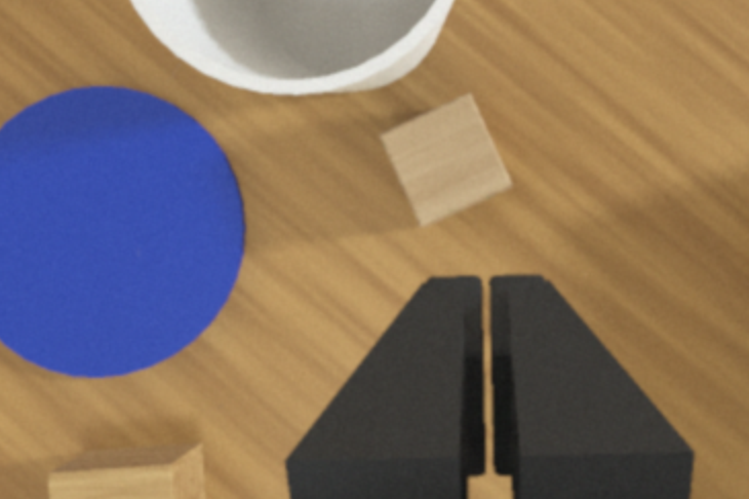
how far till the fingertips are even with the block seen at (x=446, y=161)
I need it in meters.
0.14 m
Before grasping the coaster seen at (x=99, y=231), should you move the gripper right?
no
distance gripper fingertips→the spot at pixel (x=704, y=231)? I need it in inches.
7 in
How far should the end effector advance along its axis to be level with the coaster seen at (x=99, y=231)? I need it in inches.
6 in
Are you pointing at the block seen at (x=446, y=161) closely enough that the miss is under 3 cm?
no
